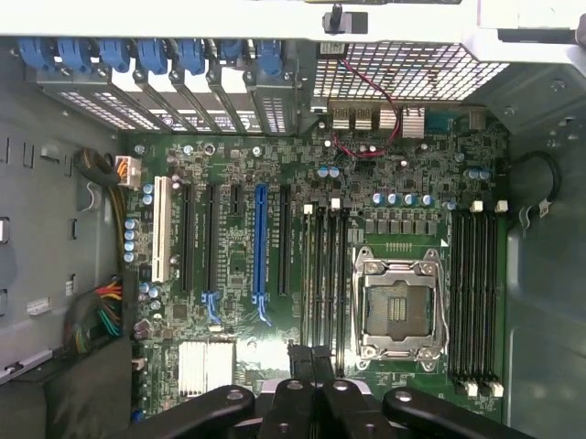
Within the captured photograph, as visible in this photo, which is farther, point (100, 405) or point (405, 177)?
point (405, 177)

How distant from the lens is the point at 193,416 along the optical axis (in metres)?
0.082

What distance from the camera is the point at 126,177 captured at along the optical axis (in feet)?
0.928

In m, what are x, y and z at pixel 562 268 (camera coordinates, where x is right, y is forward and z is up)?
(0.183, 0.241, -0.030)

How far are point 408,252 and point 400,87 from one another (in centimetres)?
13.3

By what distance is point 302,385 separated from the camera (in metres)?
0.101

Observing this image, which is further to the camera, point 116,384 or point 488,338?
point 488,338

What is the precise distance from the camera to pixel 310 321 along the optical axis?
30.1cm

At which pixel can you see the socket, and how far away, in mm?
[400,310], 299 mm

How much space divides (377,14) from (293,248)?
189 mm

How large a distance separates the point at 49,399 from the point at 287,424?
0.584ft

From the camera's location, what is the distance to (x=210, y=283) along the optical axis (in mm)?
296

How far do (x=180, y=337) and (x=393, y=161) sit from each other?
234 millimetres

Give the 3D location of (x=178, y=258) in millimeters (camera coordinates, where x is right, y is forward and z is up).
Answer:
(-95, 300, -29)

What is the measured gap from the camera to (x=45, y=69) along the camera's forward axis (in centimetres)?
19.4

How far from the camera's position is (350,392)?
0.097 metres

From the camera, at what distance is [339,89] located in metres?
0.251
